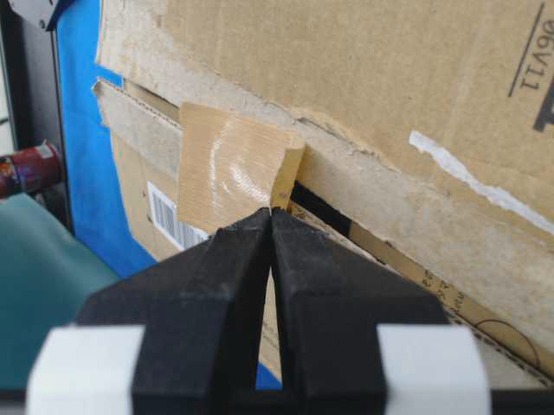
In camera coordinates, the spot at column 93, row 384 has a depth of 6.2 centimeters.
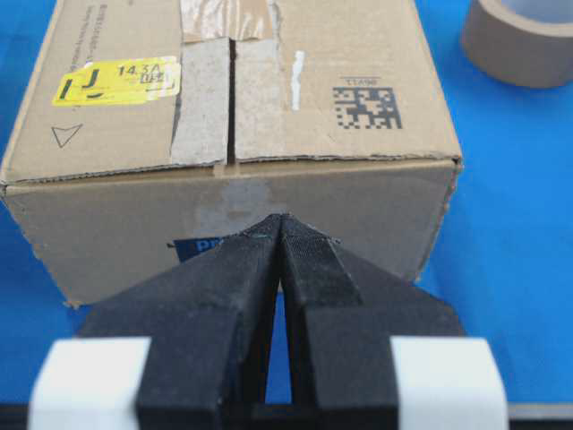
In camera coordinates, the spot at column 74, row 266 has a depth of 29.1 centimeters.
